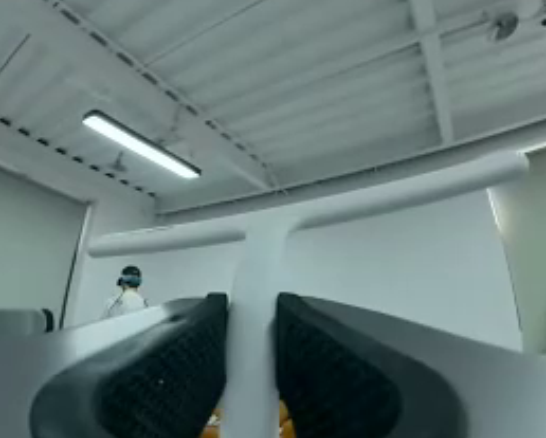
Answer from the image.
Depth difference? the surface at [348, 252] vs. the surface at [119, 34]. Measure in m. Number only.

1.48

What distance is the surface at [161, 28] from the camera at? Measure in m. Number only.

1.72

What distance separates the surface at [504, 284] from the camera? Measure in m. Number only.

2.42

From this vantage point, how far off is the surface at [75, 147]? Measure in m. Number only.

3.24

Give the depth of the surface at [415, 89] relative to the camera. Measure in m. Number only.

2.35

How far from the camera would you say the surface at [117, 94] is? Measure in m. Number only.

2.31

